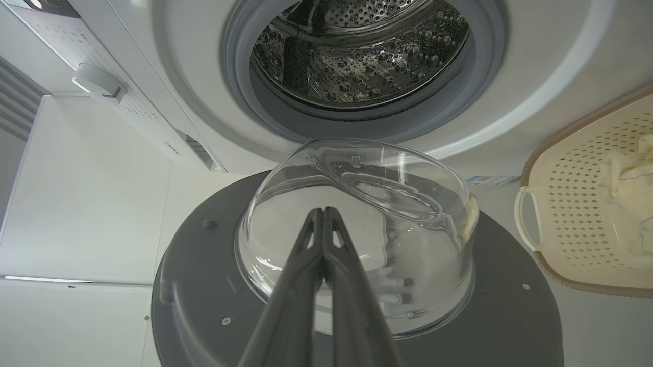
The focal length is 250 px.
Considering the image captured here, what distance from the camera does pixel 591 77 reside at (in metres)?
0.283

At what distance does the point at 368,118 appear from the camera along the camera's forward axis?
42.7 centimetres

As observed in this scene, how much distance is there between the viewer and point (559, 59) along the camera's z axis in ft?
0.894

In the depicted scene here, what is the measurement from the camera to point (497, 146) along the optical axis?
0.460 metres

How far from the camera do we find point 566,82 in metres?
0.295

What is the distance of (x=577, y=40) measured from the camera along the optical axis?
24.4 centimetres

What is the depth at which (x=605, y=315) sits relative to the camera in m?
0.450

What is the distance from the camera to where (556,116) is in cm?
36.0

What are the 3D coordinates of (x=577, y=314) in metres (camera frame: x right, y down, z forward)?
(0.521, 0.272, 0.505)

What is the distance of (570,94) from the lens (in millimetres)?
315

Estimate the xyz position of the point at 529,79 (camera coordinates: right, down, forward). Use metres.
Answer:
(0.244, -0.125, 0.298)
